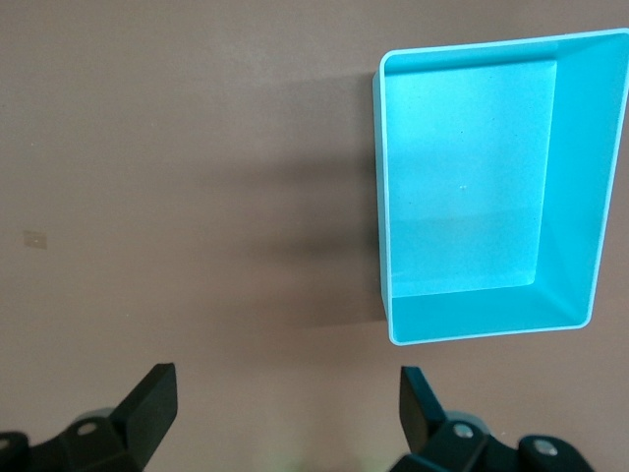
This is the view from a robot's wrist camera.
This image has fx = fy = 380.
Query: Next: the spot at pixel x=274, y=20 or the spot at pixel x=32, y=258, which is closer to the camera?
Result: The spot at pixel x=274, y=20
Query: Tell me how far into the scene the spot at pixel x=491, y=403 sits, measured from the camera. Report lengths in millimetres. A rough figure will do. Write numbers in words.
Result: Six hundred four millimetres
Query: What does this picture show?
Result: It shows a robot gripper's view of an empty blue plastic bin on a plain brownish surface.
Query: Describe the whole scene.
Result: An empty, bright blue rectangular bin sits at the upper right on a plain brownish surface, with a soft shadow to its left. Two black gripper fingers reach in from the bottom edge, and a small tan mark is visible on the surface at the far left.
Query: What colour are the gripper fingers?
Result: Black
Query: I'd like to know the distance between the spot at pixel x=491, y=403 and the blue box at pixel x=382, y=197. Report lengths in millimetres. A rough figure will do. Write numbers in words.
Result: Four hundred fifteen millimetres
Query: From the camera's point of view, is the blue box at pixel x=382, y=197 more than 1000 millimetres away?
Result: No
